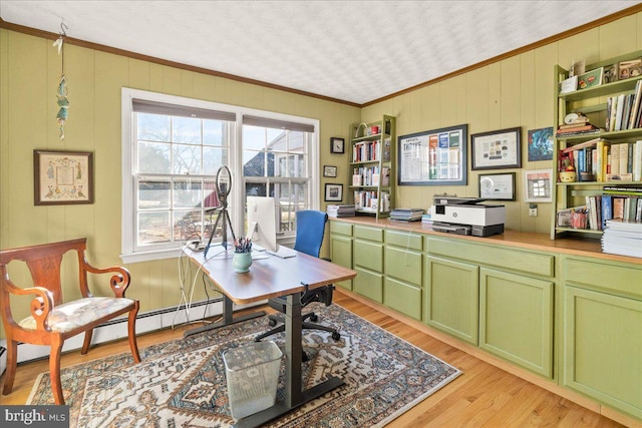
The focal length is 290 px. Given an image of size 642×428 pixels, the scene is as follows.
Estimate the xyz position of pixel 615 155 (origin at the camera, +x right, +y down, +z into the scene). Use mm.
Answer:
(1932, -382, 1923)

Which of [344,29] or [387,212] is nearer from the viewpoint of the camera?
[344,29]

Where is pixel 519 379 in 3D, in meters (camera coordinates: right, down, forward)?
(1.42, 1.18, 2.10)

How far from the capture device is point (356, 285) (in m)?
3.54

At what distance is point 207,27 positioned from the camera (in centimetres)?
224

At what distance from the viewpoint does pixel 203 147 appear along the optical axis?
3.12 m

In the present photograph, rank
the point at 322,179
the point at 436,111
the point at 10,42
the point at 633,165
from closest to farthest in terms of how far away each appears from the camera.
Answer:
the point at 633,165 < the point at 10,42 < the point at 436,111 < the point at 322,179

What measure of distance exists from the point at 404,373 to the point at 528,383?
2.77 feet

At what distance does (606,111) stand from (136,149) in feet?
12.6

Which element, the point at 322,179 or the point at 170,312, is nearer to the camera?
the point at 170,312

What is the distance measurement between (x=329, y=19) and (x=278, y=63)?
856mm

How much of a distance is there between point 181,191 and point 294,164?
143 cm

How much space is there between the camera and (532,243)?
6.71 ft

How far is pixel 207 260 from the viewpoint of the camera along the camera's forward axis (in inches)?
89.7

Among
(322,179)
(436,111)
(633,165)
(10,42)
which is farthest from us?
(322,179)

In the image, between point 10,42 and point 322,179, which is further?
point 322,179

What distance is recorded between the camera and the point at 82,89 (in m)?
2.46

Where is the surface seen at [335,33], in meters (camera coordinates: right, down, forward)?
(0.12, -1.45, 2.35)

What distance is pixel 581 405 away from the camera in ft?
6.04

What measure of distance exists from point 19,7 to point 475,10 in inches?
124

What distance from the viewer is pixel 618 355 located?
1.68 meters

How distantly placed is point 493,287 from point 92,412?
2783 millimetres

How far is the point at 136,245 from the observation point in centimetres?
278
